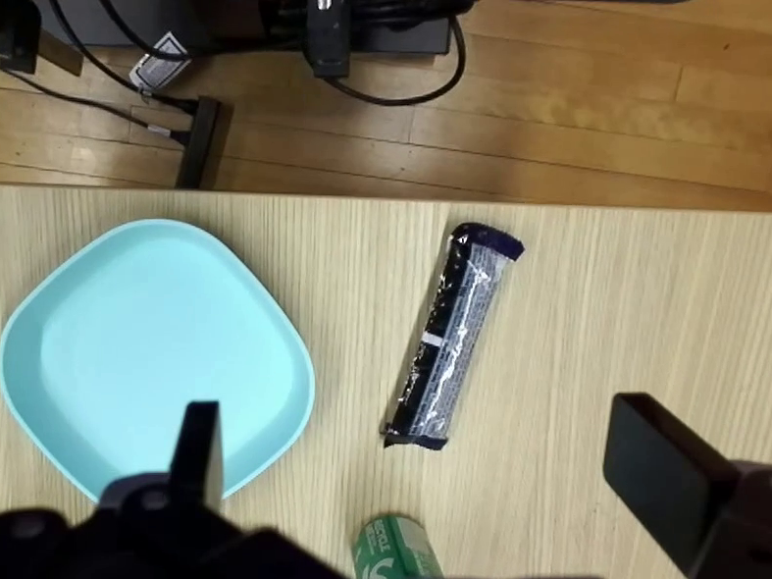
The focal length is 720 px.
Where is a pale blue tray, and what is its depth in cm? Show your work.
Location: (149, 330)
Endpoints: (50, 458), (262, 286)
Size in pixels = √((262 − 50)² + (458 − 286)²) = 273 px
Real size ≈ 18.4 cm
Depth = focal length × real size ÷ size in pixels = 720 × 18.4 ÷ 273 = 48.5 cm
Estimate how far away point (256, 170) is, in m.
1.180
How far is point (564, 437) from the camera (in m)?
0.504
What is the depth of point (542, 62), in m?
1.129
